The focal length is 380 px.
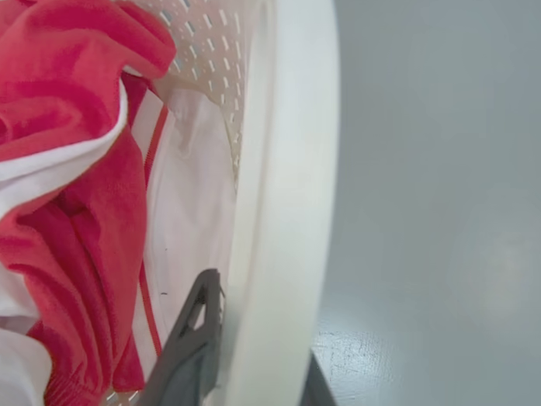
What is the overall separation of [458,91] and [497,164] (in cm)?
7.0

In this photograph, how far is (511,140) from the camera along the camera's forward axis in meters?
0.34

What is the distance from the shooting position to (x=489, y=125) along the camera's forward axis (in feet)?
1.12

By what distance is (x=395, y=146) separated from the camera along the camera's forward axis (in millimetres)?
332

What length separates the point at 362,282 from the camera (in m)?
0.31

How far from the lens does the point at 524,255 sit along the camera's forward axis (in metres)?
0.34

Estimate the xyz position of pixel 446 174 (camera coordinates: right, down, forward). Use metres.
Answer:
(0.145, -0.024, 0.334)

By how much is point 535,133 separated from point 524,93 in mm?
35

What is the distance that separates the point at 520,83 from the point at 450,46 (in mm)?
67

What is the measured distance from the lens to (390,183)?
12.81 inches

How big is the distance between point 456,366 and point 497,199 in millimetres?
142

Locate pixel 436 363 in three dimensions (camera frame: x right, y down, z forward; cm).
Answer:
(13.4, 13.1, 32.1)

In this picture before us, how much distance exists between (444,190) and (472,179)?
25 mm

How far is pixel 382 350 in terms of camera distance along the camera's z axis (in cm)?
30.9

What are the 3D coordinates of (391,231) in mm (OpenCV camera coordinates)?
(97, 23, 320)

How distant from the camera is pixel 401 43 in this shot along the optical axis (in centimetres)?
34.7

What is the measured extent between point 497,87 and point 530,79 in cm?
3.0

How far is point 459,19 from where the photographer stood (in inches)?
13.89
